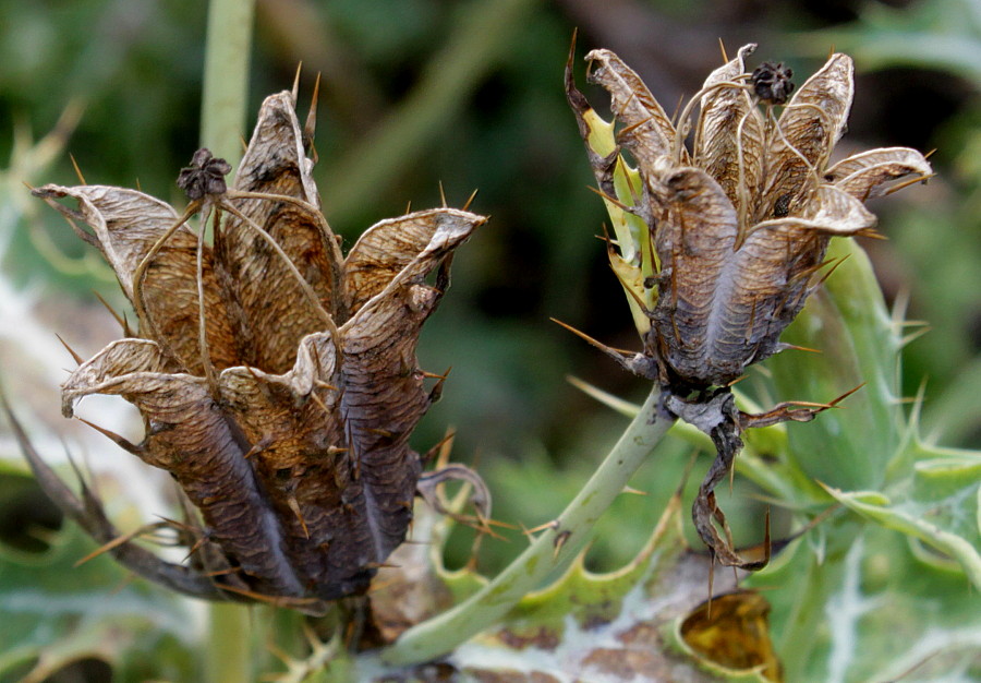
length of the dried seed pod seen at column 727, row 231 (mm) = 34
the thorny stem seen at column 539, row 549 camera distance (mm) = 112
